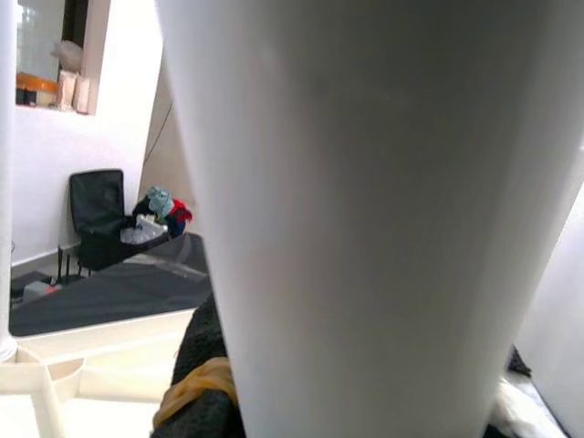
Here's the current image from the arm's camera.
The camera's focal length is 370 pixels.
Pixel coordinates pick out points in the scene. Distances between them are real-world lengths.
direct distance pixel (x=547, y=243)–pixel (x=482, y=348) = 0.020 meters
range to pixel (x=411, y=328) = 0.056 meters
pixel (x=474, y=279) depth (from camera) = 0.055 meters
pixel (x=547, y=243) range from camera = 0.061 meters
